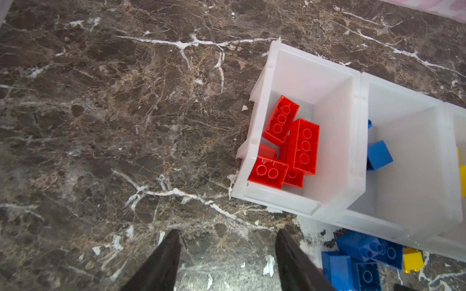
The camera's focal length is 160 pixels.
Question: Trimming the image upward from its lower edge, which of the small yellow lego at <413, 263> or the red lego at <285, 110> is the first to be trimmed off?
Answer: the small yellow lego

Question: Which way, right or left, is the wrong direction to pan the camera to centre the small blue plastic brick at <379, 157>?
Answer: left

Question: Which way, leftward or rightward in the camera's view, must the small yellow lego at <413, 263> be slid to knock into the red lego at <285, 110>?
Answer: leftward

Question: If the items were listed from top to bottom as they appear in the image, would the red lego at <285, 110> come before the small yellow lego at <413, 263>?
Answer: yes

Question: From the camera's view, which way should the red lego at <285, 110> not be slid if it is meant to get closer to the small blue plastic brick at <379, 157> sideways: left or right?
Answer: left

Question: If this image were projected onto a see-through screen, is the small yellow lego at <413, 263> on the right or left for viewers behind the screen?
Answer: left

